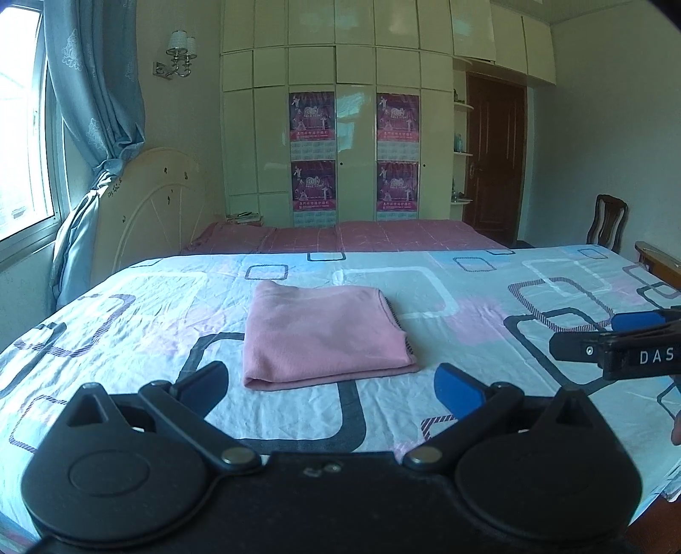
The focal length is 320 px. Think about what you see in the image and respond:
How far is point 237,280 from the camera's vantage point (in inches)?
28.68

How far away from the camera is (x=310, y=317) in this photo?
20.24 inches

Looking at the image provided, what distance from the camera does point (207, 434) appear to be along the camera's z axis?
66 mm

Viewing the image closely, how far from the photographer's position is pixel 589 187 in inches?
84.87

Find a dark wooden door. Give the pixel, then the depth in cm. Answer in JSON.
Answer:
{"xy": [496, 157], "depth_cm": 302.7}

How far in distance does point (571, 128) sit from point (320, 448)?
11.719 feet

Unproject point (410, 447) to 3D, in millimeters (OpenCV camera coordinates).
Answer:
(84, 173, 312)

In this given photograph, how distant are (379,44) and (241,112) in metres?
1.347

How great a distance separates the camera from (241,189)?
2623 millimetres

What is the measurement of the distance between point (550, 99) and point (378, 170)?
2263 mm

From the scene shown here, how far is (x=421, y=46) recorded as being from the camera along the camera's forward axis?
2.127m

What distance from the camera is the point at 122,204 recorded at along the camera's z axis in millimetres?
1037

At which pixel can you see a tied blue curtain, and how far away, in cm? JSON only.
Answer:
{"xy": [98, 106], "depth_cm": 73.0}

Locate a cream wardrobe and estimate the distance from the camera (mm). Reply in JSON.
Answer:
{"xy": [340, 127], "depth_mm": 2459}

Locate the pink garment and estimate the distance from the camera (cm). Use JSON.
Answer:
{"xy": [325, 335], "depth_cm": 46.7}

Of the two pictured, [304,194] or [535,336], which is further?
[304,194]

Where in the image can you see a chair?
(606, 222)

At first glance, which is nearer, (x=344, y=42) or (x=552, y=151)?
(x=344, y=42)

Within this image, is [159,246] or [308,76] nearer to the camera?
[159,246]

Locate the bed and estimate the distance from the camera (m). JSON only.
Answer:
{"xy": [468, 298], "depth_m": 0.644}

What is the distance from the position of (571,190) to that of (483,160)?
3.470 ft

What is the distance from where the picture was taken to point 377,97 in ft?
7.718

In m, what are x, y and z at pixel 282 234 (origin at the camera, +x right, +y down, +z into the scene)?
(-0.350, -0.383, 2.142)
